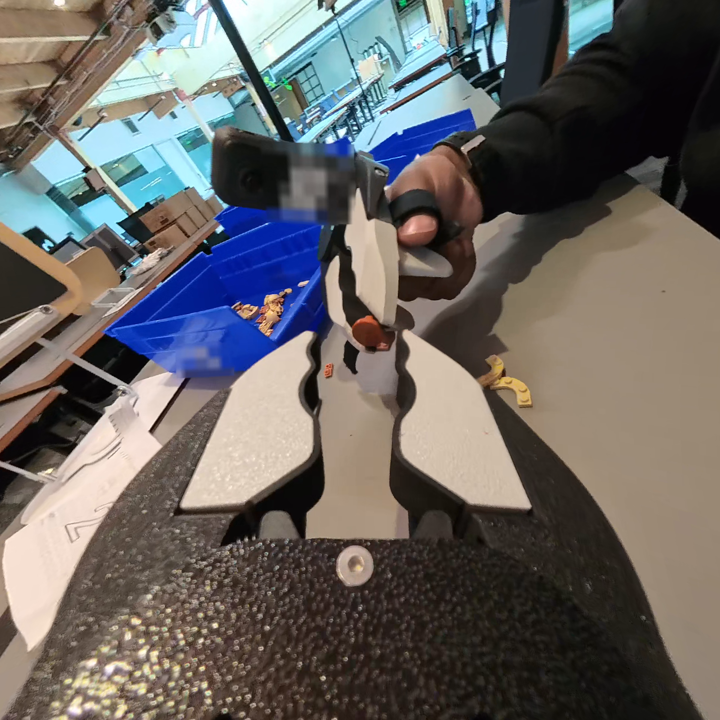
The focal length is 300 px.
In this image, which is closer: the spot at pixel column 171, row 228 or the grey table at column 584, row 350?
That would be the grey table at column 584, row 350.
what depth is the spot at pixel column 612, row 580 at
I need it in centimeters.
I'd say 5.1 cm.
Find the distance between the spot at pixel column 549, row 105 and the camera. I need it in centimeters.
Roughly 24.9 cm from the viewpoint.
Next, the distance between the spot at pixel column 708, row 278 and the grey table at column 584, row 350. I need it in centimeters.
Roughly 9.2 cm in a straight line.
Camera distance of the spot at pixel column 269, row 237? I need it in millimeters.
458 mm from the camera.
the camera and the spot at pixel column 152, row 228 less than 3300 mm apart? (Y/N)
Y
